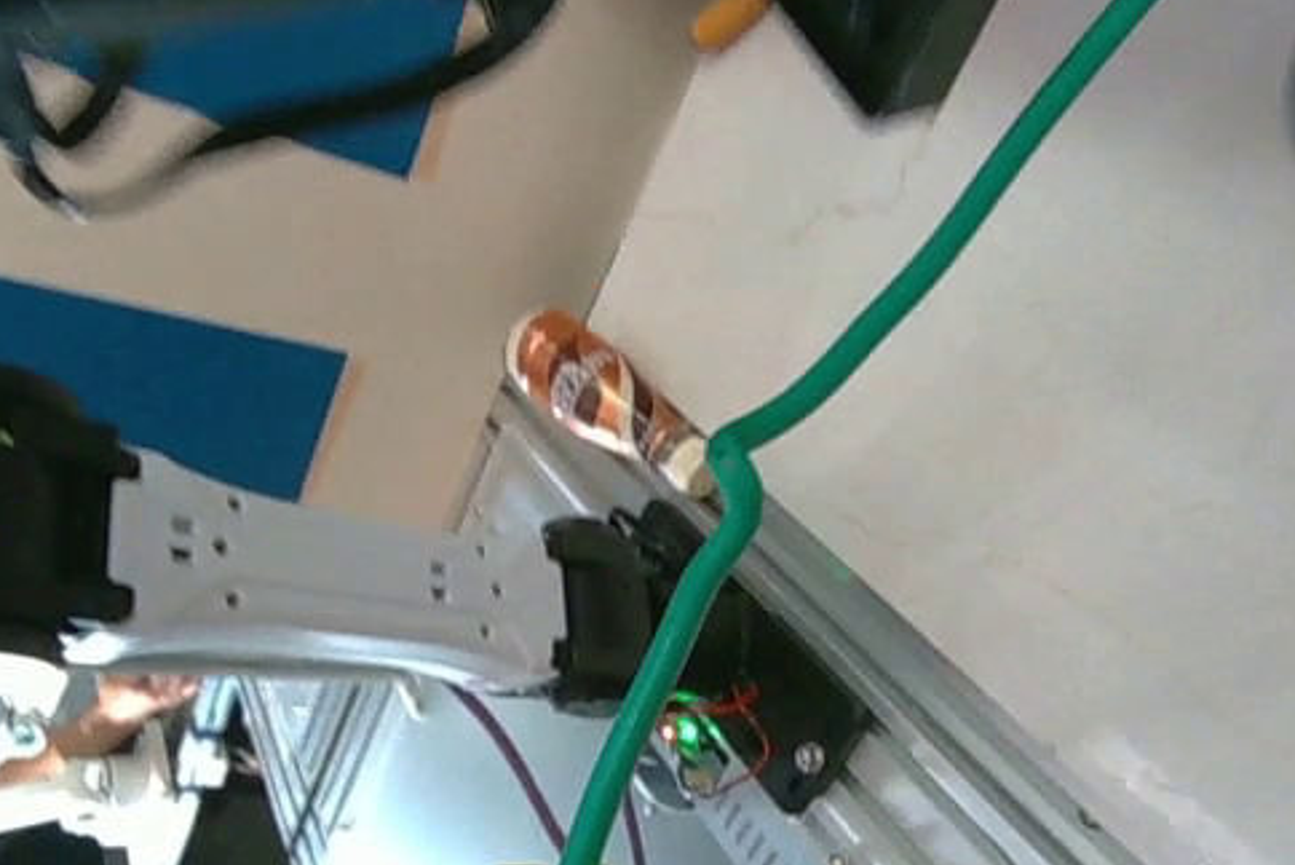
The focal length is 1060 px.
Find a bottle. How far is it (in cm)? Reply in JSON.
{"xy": [563, 365], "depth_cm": 64.2}
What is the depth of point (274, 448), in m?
0.748
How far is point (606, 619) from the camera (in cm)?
47.0
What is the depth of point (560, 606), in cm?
45.8
